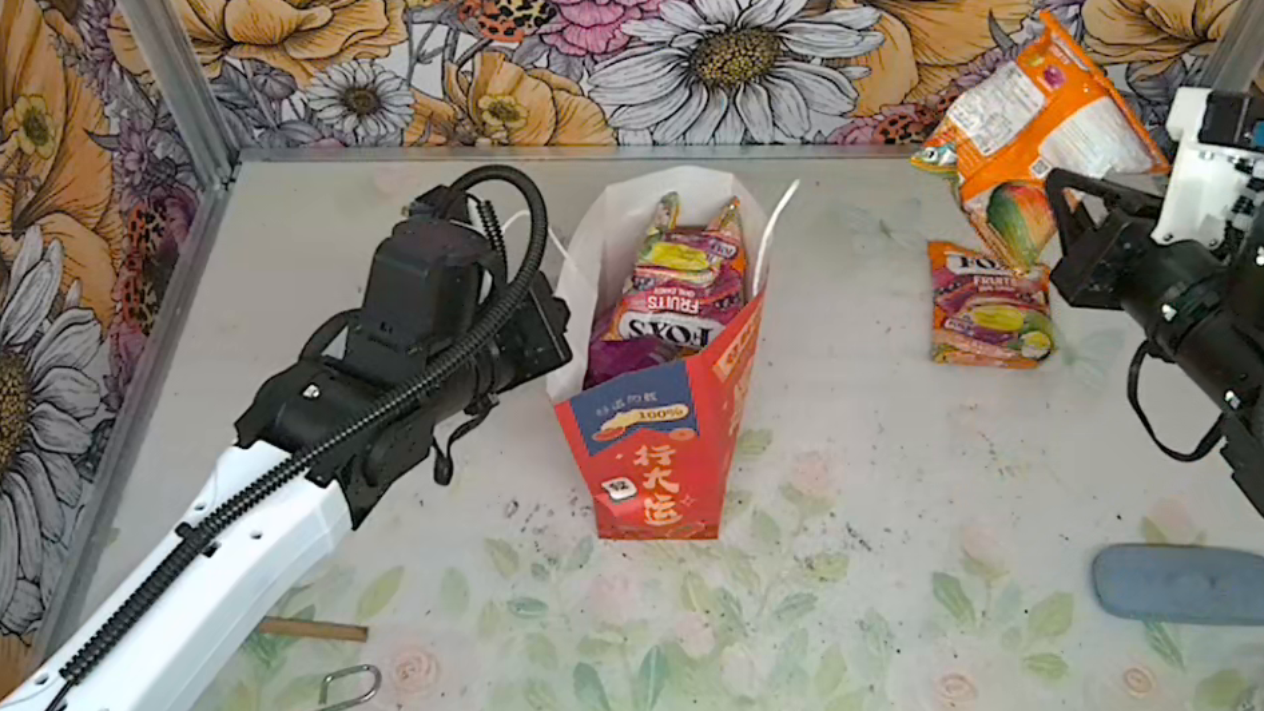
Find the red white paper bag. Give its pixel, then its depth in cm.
(655, 451), 81.5 cm
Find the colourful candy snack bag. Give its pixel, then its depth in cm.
(686, 282), 85.7 cm
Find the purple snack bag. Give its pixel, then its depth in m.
(605, 356), 0.896 m
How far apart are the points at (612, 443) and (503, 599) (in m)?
0.212
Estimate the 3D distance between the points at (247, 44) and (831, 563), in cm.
84.5
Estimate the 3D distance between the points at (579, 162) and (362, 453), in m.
0.774
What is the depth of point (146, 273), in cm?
111.6
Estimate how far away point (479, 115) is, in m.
1.241
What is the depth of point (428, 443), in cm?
57.7
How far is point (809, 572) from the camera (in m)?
0.907
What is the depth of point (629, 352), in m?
0.892
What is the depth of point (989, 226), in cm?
71.3
